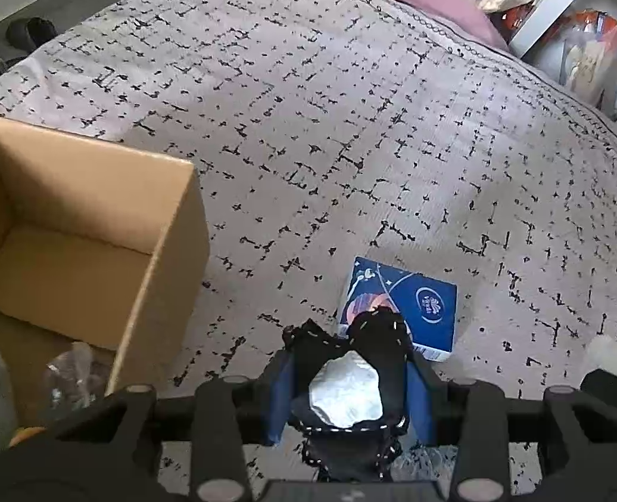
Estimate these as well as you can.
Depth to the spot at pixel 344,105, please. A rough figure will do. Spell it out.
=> Forty-one centimetres.
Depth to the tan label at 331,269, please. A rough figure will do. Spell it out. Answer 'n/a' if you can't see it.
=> n/a
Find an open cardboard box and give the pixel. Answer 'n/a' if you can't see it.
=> 40,228
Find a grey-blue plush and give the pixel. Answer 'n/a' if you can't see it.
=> n/a
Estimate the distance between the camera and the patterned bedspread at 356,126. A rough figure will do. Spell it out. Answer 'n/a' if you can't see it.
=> Thirty-nine centimetres.
